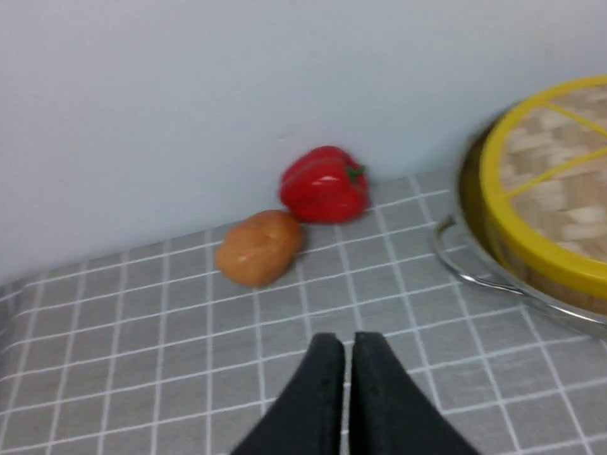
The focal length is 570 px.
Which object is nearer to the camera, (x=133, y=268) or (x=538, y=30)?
(x=538, y=30)

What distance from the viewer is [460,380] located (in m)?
0.45

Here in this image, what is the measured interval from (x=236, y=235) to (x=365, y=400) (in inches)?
18.18

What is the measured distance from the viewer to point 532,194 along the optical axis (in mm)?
436

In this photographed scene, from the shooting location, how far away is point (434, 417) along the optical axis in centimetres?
8.2

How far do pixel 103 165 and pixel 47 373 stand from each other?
0.684ft

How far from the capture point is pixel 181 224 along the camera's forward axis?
64.6 centimetres

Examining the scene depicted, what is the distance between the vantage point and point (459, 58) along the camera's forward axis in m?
0.53

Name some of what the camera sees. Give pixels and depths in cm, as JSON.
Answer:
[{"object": "pot", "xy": [560, 309], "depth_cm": 38.9}]

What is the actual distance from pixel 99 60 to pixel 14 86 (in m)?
0.08

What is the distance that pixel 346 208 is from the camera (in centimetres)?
56.6

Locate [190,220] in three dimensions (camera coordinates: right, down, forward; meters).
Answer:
(-0.126, -0.007, 0.644)

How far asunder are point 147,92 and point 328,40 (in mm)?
166

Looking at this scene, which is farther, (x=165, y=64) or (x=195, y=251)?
(x=195, y=251)

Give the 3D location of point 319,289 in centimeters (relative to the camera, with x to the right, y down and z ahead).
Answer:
(1.5, 5.9, 54.4)

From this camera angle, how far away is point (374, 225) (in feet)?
1.90

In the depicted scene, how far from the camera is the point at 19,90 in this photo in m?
0.50

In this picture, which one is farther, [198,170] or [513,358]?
[198,170]
